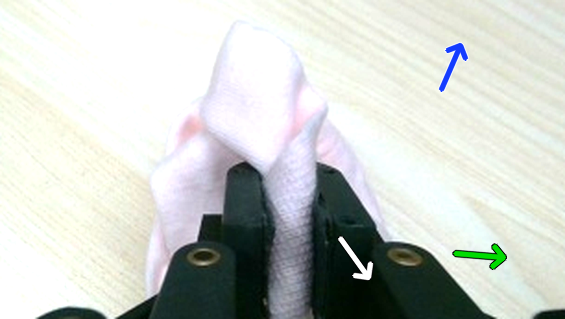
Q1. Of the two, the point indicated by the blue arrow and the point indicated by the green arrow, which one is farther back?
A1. the point indicated by the blue arrow

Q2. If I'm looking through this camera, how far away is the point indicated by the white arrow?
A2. 7.5 cm

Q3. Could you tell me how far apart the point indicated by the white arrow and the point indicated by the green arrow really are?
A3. 11.2 cm

